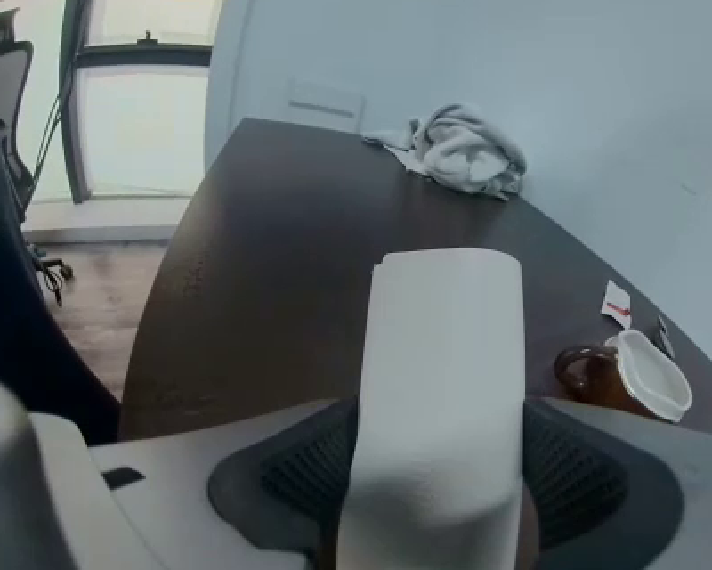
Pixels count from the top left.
The plain white napkin seen at (442, 339) has a depth from the camera of 3.3 inches.
Pixel (257, 328) has a depth from the camera of 9.5 inches.
Pixel (340, 255) has a depth from the camera of 13.3 inches.
